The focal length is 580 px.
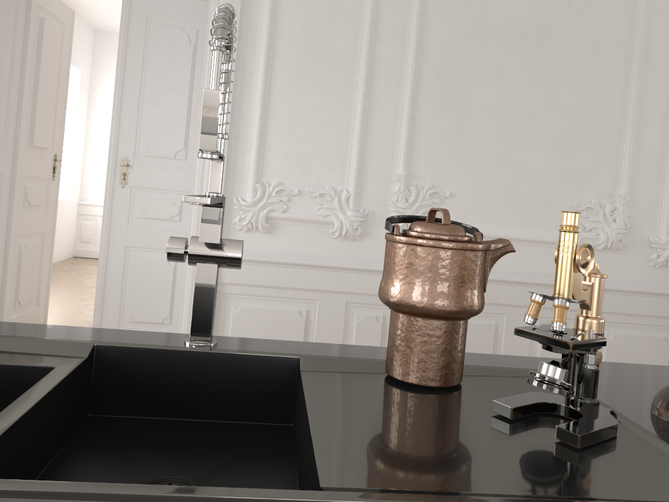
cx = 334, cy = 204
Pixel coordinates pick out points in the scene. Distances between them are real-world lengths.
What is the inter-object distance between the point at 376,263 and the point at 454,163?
774 mm

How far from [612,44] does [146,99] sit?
302 centimetres

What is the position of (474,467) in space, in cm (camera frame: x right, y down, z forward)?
(16, 29, 64)

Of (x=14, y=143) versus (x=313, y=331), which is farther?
(x=14, y=143)

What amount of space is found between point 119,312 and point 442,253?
3.44m

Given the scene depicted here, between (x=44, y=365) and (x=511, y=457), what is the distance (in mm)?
666

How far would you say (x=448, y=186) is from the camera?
11.5ft

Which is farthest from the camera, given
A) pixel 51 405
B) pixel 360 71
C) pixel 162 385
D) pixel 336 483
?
pixel 360 71

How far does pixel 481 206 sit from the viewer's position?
3536 mm

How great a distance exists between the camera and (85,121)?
8.26m

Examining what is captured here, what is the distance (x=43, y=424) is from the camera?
750 millimetres

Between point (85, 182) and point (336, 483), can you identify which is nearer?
point (336, 483)

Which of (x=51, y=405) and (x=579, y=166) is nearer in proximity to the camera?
(x=51, y=405)

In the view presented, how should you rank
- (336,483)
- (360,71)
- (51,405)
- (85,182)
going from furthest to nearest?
(85,182), (360,71), (51,405), (336,483)

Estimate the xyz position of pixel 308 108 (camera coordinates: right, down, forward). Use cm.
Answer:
(-16, -57, 341)

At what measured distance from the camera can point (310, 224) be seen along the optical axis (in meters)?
3.41

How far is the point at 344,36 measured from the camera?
3425mm

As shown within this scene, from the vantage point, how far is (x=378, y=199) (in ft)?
11.4

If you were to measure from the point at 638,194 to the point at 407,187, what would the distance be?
1493 millimetres

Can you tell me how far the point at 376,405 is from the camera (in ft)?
2.68

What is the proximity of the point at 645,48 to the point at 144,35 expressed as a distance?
10.6 feet

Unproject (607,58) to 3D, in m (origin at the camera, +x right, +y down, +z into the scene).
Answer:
(1.71, -0.91, 3.61)

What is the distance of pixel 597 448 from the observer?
72 cm
